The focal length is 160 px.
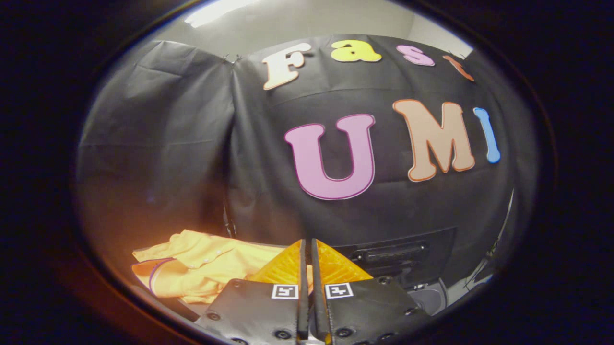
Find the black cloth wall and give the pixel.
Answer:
(168, 143)

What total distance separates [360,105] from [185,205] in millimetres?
707

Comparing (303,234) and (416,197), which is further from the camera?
(303,234)

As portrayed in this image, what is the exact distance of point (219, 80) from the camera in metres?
0.522

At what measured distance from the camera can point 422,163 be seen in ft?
1.269

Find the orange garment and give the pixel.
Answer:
[201, 268]

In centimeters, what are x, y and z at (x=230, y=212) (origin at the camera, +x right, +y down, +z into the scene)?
(-33.3, 16.4, 58.2)

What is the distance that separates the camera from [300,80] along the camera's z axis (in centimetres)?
50.0

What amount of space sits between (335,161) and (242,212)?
42.9 centimetres

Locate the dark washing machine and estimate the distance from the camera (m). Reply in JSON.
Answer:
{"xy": [408, 254], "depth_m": 0.254}

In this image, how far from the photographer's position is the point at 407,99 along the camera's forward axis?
1.217 feet

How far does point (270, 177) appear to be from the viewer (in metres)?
0.572

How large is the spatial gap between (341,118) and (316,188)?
0.895 ft

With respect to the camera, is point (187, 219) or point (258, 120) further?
point (258, 120)

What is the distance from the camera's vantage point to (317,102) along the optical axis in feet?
1.587

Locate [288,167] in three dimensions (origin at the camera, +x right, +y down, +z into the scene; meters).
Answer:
(-0.081, -0.046, 0.549)

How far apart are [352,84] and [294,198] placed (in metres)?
0.518

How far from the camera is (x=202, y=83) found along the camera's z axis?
452mm

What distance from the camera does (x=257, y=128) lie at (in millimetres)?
564
